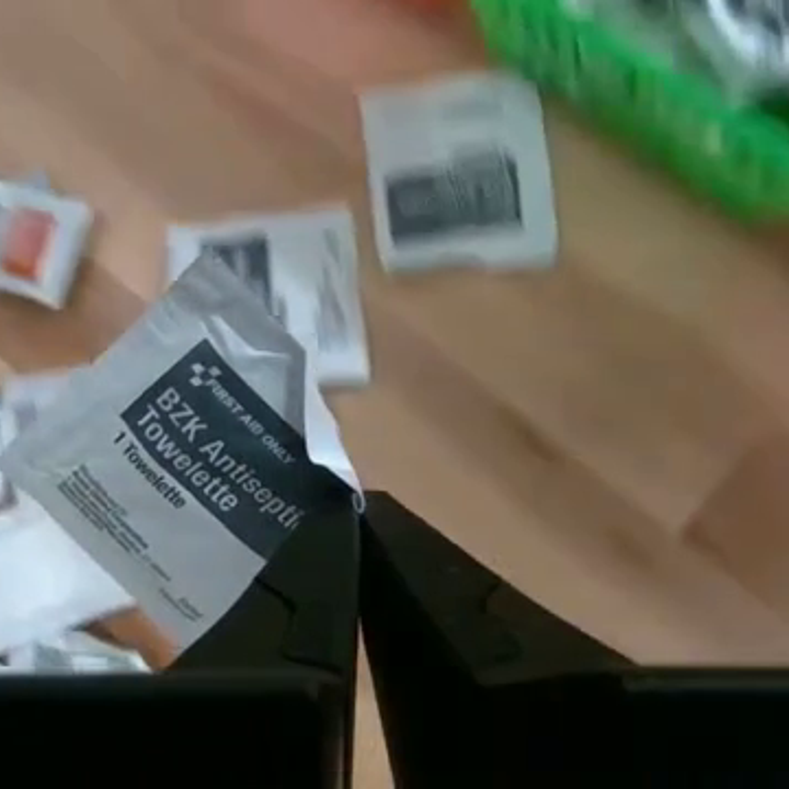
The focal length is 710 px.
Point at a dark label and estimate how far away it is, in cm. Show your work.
Pixel: (207, 441)
Opposite edges: (179, 507), (275, 414)
Apparent span = √((275 - 179)² + (507 - 414)²) = 134 px
Physical span ≈ 2.2 cm
Distance from the camera = focal length · physical span / apparent span = 710 · 2.2 / 134 = 11.7 cm
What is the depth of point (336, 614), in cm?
6.8
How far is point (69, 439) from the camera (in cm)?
11.6
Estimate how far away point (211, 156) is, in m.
0.219
